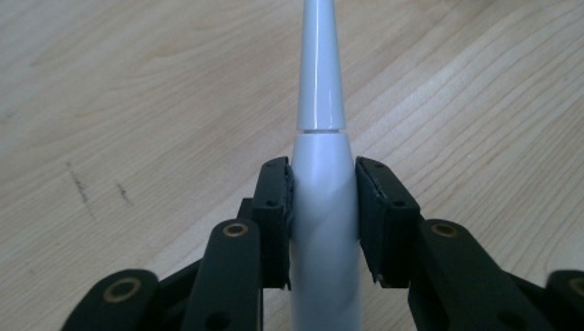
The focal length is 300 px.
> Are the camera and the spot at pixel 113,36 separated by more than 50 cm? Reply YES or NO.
NO
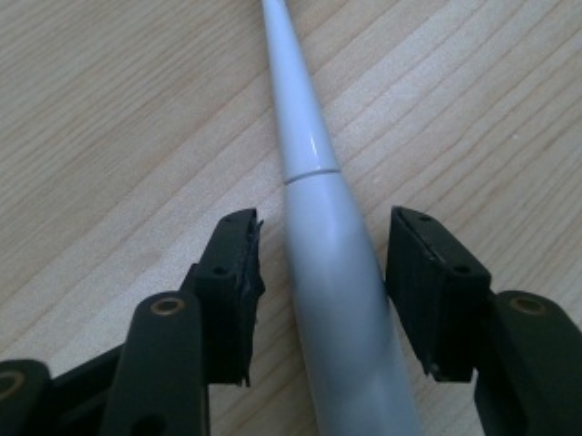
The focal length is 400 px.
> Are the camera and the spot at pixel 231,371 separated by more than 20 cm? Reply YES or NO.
NO
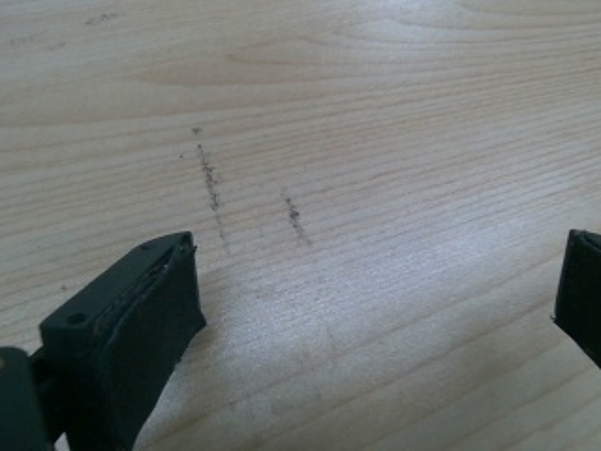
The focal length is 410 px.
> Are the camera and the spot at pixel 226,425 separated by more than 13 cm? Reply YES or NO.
NO
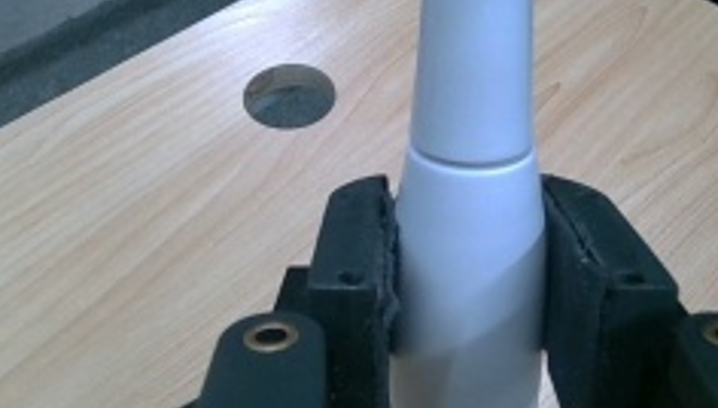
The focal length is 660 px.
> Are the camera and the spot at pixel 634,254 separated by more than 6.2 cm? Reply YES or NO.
YES
